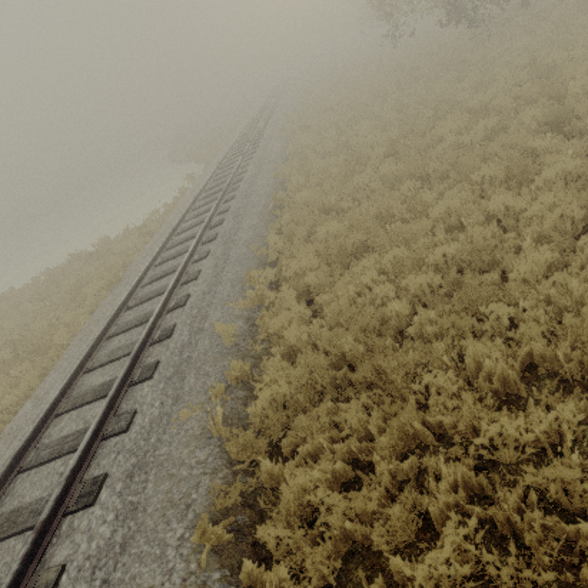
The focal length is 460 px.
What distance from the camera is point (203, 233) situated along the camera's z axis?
13678 millimetres

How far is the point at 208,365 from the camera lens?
739 centimetres

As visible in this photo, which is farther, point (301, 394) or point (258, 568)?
point (301, 394)

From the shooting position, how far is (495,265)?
6.83 meters

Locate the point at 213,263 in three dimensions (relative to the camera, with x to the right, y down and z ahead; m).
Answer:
(-1.88, -0.65, 11.33)

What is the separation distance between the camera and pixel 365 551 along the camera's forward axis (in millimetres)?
3979

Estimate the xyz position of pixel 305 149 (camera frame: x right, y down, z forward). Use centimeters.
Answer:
(53, -558, 1897)

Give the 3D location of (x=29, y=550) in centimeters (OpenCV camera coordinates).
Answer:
(-287, 280, 492)

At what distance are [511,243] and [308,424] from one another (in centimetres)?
412

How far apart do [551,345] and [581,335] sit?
1.00ft

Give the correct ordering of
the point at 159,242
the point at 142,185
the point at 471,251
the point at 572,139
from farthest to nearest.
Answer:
the point at 142,185 → the point at 159,242 → the point at 572,139 → the point at 471,251

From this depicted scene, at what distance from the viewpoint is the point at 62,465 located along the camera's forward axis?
6.57 metres

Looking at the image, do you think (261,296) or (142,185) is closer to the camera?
(261,296)

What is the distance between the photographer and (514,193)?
23.5 feet

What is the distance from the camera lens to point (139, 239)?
18.6m

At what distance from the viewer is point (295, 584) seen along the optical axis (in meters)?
4.02

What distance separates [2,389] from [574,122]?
1373 cm

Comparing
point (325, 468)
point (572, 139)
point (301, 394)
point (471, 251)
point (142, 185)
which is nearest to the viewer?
point (325, 468)

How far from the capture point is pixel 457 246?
23.1 feet

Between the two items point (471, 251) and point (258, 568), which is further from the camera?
point (471, 251)

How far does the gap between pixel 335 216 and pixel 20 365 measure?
951 centimetres
